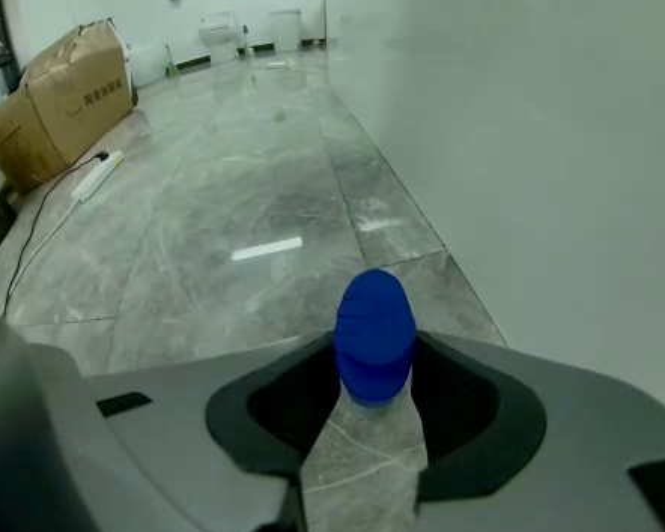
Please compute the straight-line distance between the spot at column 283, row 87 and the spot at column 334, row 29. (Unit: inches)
The vector from the spot at column 283, row 87 to the spot at column 334, row 29 has a length of 15.6 inches.
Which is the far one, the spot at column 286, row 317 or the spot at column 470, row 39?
For the spot at column 286, row 317 versus the spot at column 470, row 39, the deeper object is the spot at column 286, row 317.
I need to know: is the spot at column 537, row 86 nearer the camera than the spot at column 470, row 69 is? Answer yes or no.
Yes.
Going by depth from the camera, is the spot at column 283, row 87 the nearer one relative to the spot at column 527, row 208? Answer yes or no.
No.
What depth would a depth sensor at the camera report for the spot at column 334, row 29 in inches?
From where the picture was taken, the spot at column 334, row 29 is about 21.8 inches away.
